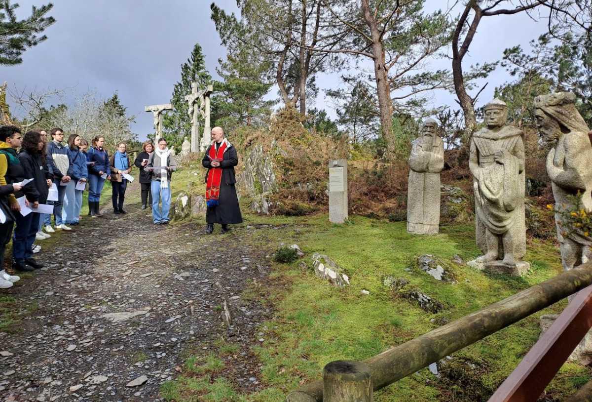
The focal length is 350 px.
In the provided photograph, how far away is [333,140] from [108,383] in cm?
1099

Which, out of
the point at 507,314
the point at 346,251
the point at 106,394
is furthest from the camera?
the point at 346,251

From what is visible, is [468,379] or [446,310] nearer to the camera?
[468,379]

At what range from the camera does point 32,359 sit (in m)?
3.17

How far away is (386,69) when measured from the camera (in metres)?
14.7

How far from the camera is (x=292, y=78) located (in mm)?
25859

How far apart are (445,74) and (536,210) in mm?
12561

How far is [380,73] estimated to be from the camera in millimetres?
13727

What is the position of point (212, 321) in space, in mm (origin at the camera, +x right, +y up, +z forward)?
(-938, -1356, 3914)

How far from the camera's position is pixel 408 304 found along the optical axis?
4.09 m

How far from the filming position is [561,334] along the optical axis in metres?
1.79

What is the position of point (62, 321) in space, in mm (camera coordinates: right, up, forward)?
(-2637, -1362, 3916)

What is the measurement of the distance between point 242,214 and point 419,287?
6.39m

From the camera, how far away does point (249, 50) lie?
21.9m

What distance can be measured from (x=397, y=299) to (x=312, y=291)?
3.50 ft

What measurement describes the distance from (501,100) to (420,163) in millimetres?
1931

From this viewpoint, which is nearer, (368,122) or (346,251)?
(346,251)

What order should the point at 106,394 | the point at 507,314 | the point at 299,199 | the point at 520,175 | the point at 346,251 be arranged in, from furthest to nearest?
1. the point at 299,199
2. the point at 346,251
3. the point at 520,175
4. the point at 106,394
5. the point at 507,314

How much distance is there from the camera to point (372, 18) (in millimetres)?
13914

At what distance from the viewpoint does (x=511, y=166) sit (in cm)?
452

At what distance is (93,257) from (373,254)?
4976 mm

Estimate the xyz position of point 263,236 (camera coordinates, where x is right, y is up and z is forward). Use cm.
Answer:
(-69, -76, 739)

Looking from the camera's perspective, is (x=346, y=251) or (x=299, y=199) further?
(x=299, y=199)
